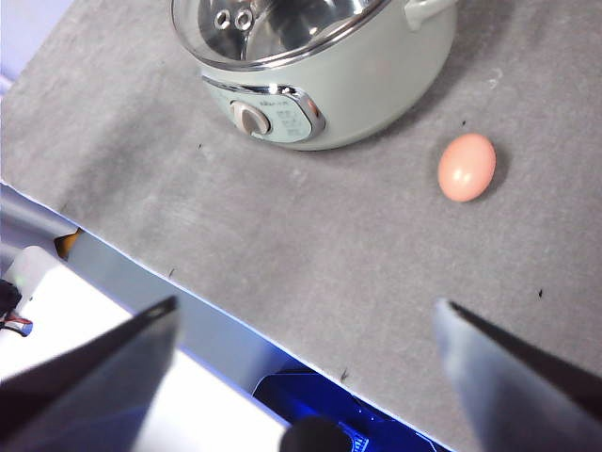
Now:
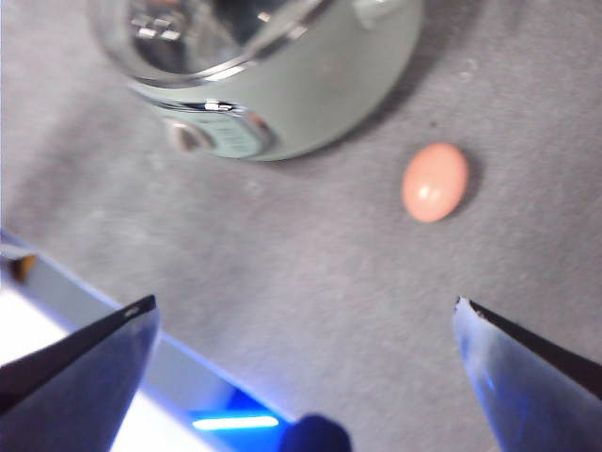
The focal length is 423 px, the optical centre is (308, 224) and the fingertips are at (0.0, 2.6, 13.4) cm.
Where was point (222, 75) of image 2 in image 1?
[283, 63]
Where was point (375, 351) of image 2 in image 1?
[411, 315]
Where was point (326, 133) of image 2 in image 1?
[369, 124]
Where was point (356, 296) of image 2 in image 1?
[392, 268]
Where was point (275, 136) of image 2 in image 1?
[325, 121]
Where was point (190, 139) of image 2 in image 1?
[250, 122]
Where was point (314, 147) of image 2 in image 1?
[357, 137]
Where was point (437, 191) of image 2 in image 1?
[469, 175]
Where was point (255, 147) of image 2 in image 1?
[307, 131]
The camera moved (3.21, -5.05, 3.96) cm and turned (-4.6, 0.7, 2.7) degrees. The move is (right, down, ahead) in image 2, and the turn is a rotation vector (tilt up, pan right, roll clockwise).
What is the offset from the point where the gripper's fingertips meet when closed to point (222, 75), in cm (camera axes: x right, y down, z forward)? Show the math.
Same point in image 1: (283, 63)
Lens distortion: small
With the camera's turn undone = (283, 63) rotated by (4.6, -0.7, -2.7) degrees = (268, 24)
Disparity in y = 24 - 75 = -51 px
Pixels from centre = 24 - 224 = -200 px
Depth = (focal length * move down - pixels from centre * move ahead) / disparity = (423 * (-5.05) - (-200) * 3.96) / (-51) = (-2136.15 - (-792)) / (-51) = -1344.15 / (-51) = 26.4 cm
Right of the camera = (x - centre x) * depth / focal length = (222 - 308) * 26.4 / 423 = -5.4 cm
Down from the camera = (y - centre y) * depth / focal length = (75 - 224) * 26.4 / 423 = -9.3 cm
From the fingertips = (right, down, depth) - fingertips = (-5.4, -9.3, 26.4) - (0.0, 2.6, 13.4) = (-5.4, -11.9, 13.0) cm
Between the fingers? no
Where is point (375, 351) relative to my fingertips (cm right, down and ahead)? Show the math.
Same point in image 1: (411, 315)
Lens distortion: small
With the camera's turn undone = (411, 315) rotated by (4.6, -0.7, -2.7) degrees = (408, 275)
Disparity in y = 275 - 351 = -76 px
Pixels from centre = 275 - 224 = 51 px
Depth = (focal length * move down - pixels from centre * move ahead) / disparity = (423 * (-5.05) - 51 * 3.96) / (-76) = (-2136.15 - 201.96) / (-76) = -2338.11 / (-76) = 30.8 cm
Right of the camera = (x - centre x) * depth / focal length = (375 - 308) * 30.8 / 423 = 4.9 cm
Down from the camera = (y - centre y) * depth / focal length = (351 - 224) * 30.8 / 423 = 9.2 cm
From the fingertips = (right, down, depth) - fingertips = (4.9, 9.2, 30.8) - (0.0, 2.6, 13.4) = (4.9, 6.6, 17.4) cm
Between the fingers? no
